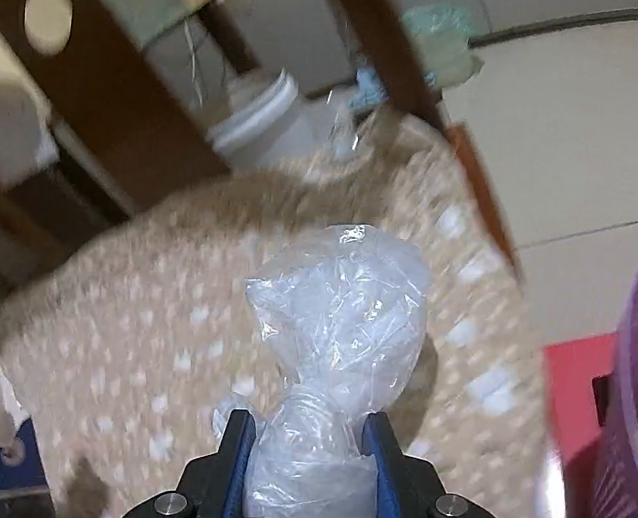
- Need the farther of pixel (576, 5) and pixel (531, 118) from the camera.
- pixel (576, 5)
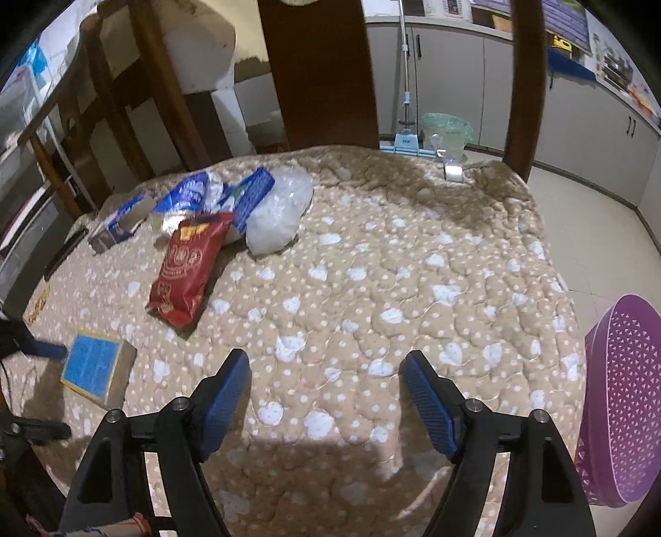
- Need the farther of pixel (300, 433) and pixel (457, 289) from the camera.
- pixel (457, 289)
